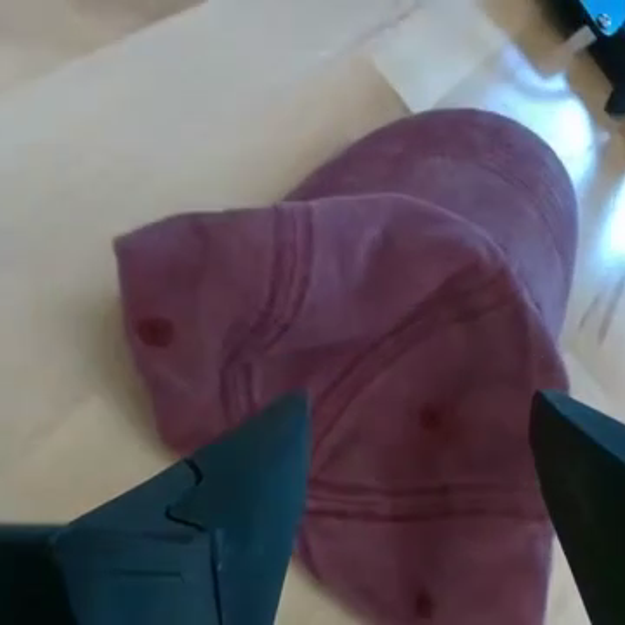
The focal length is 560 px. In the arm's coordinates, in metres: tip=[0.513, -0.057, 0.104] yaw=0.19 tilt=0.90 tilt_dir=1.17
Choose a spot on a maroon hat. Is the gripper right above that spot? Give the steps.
Maroon hat: pixel (368, 294)
Where the gripper would land: (214, 463)
Offset right in the picture ≈ 0.028 m
Offset up in the picture ≈ 0.050 m
Picture right, in the arm's axes = (cos(yaw), sin(yaw)) = (cos(0.19), sin(0.19)) = (0.982, 0.189)
Picture up, in the arm's axes = (-sin(yaw), cos(yaw)) = (-0.189, 0.982)
Move = offset right * picture right + offset up * picture up = 0.028 * (0.982, 0.189) + 0.050 * (-0.189, 0.982) = (0.018, 0.054) m
Target = tip + move = (0.513, -0.057) + (0.018, 0.054) = (0.531, -0.003) m
Length of the move = sqrt(0.018^2 + 0.054^2) = 0.057 m
Lined up (within 0.02 m)? 0.057 >= 0.02, so no
